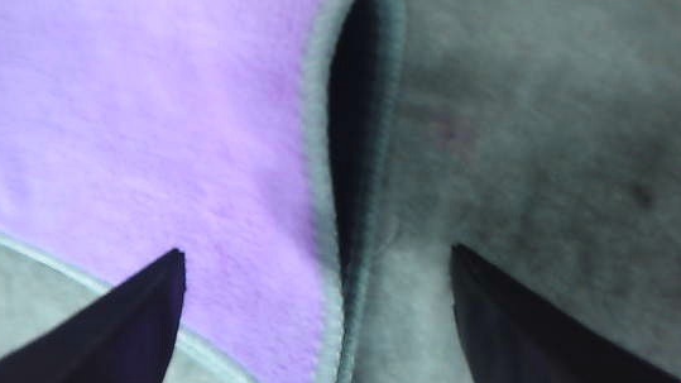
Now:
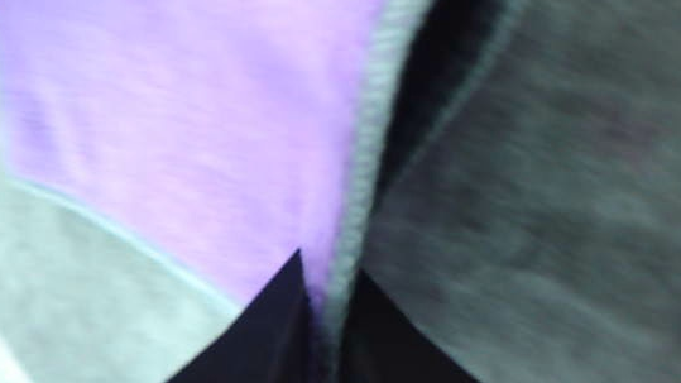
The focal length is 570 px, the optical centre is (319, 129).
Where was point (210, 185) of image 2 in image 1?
[137, 204]
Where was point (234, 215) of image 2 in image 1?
[160, 229]
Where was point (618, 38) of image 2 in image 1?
[445, 64]
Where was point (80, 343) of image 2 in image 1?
hidden
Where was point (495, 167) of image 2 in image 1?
[370, 167]
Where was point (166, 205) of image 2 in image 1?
[95, 228]
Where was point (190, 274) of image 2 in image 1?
hidden
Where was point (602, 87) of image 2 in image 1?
[437, 101]
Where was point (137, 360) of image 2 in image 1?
out of view
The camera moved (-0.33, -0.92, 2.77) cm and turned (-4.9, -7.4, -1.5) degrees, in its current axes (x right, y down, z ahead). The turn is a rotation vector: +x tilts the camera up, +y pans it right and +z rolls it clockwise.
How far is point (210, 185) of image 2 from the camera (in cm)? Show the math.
In image 1: (137, 204)
Lens distortion: small
Without the rotation = (137, 204) rotated by (4.9, 7.4, 1.5) degrees = (215, 150)
Shift in y = 150 - 185 = -35 px
Pixels from centre = 150 - 129 = 21 px
Depth = (focal length × move down - pixels from centre × move ahead) / shift = (570 × (-0.92) - 21 × 2.77) / (-35) = (-524.4 - 58.17) / (-35) = -582.57 / (-35) = 16.6 cm
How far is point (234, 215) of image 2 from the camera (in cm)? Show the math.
In image 1: (160, 229)
Lens distortion: small
Without the rotation = (160, 229) rotated by (4.9, 7.4, 1.5) degrees = (236, 174)
Shift in y = 174 - 215 = -41 px
Pixels from centre = 174 - 129 = 45 px
Depth = (focal length × move down - pixels from centre × move ahead) / shift = (570 × (-0.92) - 45 × 2.77) / (-41) = (-524.4 - 124.65) / (-41) = -649.05 / (-41) = 15.8 cm
